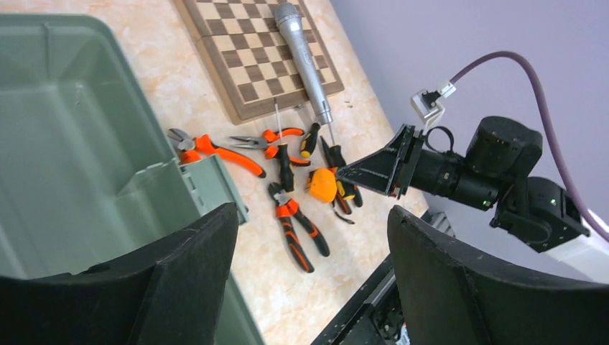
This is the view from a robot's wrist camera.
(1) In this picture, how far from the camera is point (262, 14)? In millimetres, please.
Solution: Approximately 581 millimetres.
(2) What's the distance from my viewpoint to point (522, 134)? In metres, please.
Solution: Approximately 0.343 metres.
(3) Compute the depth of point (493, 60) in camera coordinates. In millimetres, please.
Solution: Approximately 652 millimetres.
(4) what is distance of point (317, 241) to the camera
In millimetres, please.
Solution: Approximately 533 millimetres.
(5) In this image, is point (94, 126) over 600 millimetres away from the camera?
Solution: Nope.
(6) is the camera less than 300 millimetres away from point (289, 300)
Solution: Nope.
